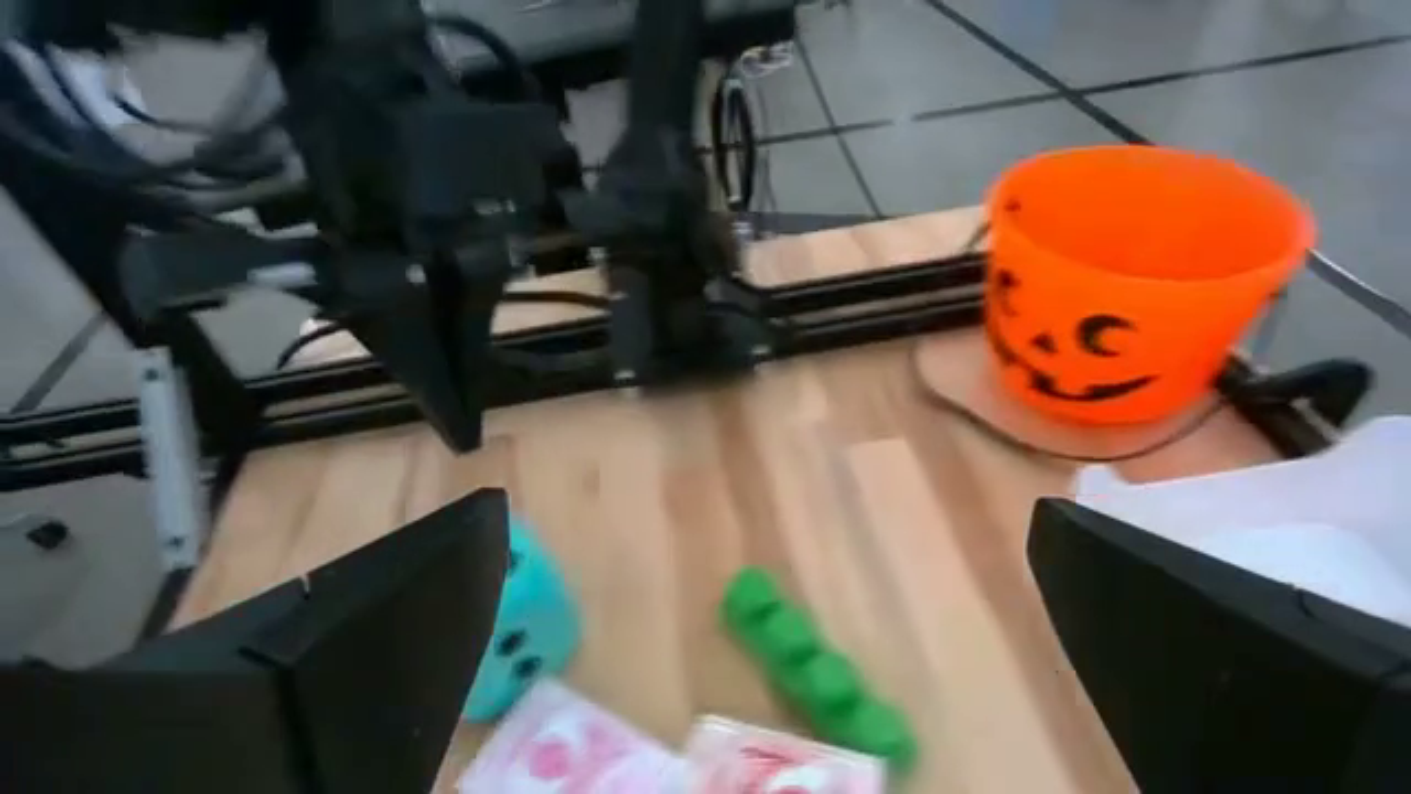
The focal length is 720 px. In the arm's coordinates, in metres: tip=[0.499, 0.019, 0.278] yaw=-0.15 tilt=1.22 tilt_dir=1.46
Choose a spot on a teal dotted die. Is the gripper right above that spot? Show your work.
Teal dotted die: at (536, 638)
Going straight down, the gripper lands: below the picture
Offset right in the picture ≈ -0.126 m
Offset up in the picture ≈ 0.131 m
Picture right, in the arm's axes = (cos(yaw), sin(yaw)) = (cos(-0.15), sin(-0.15)) = (0.989, -0.149)
Picture up, in the arm's axes = (-sin(yaw), cos(yaw)) = (0.149, 0.989)
Move = offset right × picture right + offset up × picture up = -0.126 × (0.989, -0.149) + 0.131 × (0.149, 0.989) = (-0.105, 0.148) m
Target = tip + move = (0.499, 0.019) + (-0.105, 0.148) = (0.394, 0.167) m
Length of the move = √((-0.105)² + 0.148²) = 0.181 m
Lined up (within 0.02 m)? 0.181 ≥ 0.02, so no
